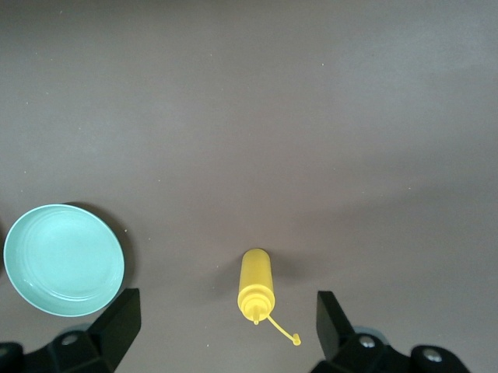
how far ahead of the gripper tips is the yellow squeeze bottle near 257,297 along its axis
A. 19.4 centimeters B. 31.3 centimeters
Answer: A
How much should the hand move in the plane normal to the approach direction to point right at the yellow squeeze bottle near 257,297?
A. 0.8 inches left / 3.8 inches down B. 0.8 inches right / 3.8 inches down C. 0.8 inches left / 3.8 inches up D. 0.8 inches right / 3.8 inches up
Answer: B
